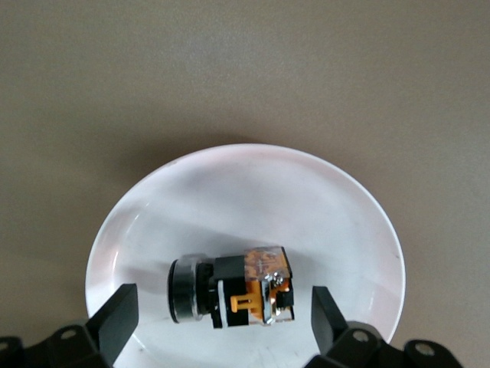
> In the frame, are the gripper jaws left or right of the orange switch located at (253, 300)?
left
> in the photo, which way should the gripper shift sideways to get in line with the pale pink plate located at (253, 199)?
right
> The orange switch located at (253, 300) stays where it is. Does the pale pink plate located at (253, 199) need to move up or down in the image to get there?
down
